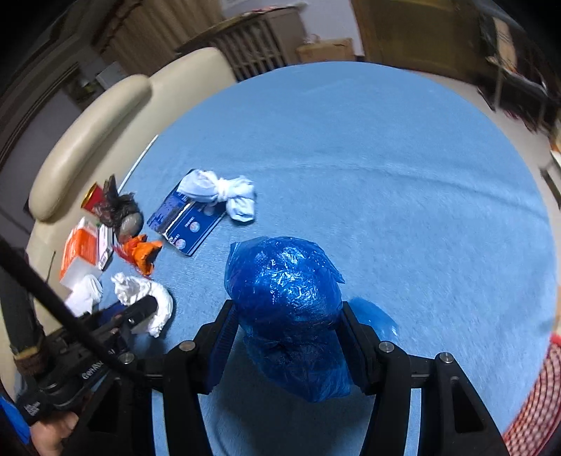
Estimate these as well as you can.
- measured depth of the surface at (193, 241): 219 millimeters
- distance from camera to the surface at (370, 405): 110 millimeters
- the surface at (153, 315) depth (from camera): 179 millimeters
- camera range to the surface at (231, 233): 220 millimeters
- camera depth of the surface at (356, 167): 203 millimeters
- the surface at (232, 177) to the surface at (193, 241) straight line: 100 millimeters
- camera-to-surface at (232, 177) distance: 263 millimeters
